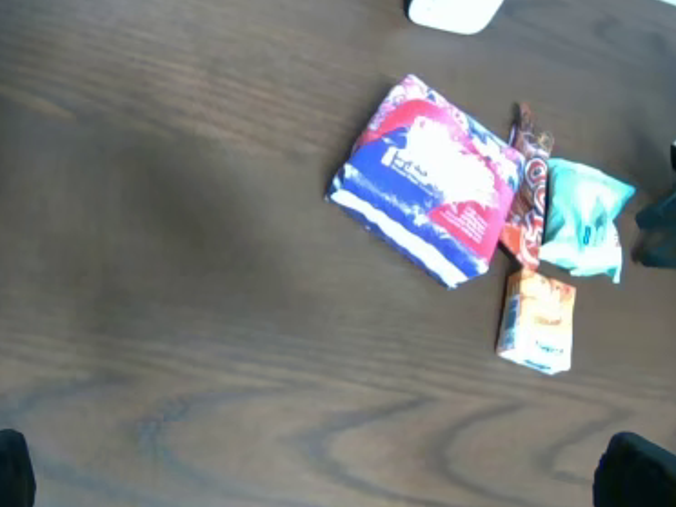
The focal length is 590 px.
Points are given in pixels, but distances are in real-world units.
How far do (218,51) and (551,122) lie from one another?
346 millimetres

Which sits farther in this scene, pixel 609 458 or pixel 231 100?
pixel 231 100

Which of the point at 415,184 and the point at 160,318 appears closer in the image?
the point at 160,318

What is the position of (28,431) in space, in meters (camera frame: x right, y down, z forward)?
(-0.184, 0.106, 0.340)

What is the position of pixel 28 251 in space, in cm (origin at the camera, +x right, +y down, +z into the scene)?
(-20.1, -0.1, 37.2)

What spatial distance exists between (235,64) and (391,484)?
349 mm

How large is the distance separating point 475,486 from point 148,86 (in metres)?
0.391

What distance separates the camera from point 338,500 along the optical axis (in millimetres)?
400

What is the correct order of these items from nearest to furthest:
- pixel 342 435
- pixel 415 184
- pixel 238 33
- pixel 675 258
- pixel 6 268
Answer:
pixel 6 268 → pixel 342 435 → pixel 415 184 → pixel 238 33 → pixel 675 258

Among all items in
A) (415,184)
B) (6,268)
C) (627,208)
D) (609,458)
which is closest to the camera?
(609,458)

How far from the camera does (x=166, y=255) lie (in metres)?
0.408

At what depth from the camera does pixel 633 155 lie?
64.9 centimetres

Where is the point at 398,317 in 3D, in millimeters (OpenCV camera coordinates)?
(47, 50, 466)

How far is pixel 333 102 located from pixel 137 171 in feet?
0.600

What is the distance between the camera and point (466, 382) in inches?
18.54

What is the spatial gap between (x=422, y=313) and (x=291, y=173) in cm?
15.3

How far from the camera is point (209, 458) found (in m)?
0.376

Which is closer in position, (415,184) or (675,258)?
(415,184)

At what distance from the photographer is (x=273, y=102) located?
0.487 meters

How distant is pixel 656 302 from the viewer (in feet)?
1.927

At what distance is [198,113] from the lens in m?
0.456

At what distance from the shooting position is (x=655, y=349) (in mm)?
564

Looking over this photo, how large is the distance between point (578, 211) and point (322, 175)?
9.31 inches
